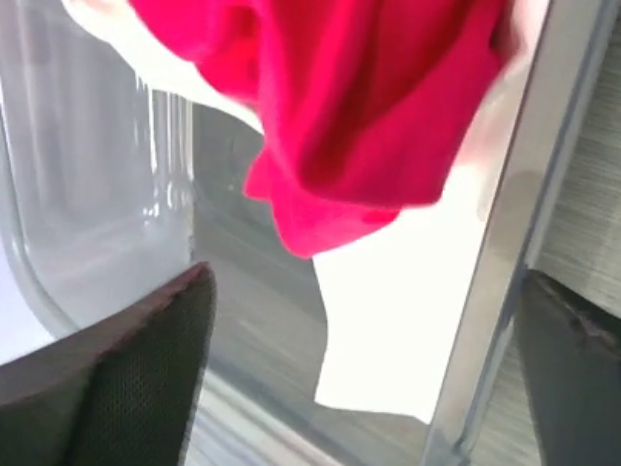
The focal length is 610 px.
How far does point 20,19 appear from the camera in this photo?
33.2cm

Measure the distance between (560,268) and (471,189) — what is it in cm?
6.5

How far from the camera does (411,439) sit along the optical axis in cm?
33.6

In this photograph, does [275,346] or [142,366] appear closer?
[142,366]

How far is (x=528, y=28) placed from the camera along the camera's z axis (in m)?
0.17

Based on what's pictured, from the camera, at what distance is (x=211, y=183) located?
37.9 cm

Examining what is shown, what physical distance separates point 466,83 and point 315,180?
0.05 meters

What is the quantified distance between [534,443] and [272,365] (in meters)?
0.18

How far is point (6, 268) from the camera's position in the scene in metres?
0.41

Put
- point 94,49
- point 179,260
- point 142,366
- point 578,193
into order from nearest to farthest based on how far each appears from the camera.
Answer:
point 142,366
point 578,193
point 94,49
point 179,260

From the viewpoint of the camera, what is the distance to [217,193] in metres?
0.38

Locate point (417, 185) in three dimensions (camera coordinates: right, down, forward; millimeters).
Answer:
(32, -14, 178)

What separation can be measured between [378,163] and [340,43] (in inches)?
1.40

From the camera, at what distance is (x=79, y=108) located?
0.37 metres

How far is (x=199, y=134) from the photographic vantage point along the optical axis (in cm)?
37.0

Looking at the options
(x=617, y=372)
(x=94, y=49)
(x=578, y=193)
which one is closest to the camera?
(x=617, y=372)

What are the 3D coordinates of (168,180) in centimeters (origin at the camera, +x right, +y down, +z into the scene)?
(-9.0, -3.4, 39.7)

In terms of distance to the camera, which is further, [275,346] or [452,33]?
[275,346]

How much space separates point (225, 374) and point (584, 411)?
0.37 meters

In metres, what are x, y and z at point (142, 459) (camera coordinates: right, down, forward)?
(-0.028, 0.038, 0.108)

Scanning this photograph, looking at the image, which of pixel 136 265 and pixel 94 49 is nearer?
pixel 94 49

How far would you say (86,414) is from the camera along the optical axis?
8.8 centimetres
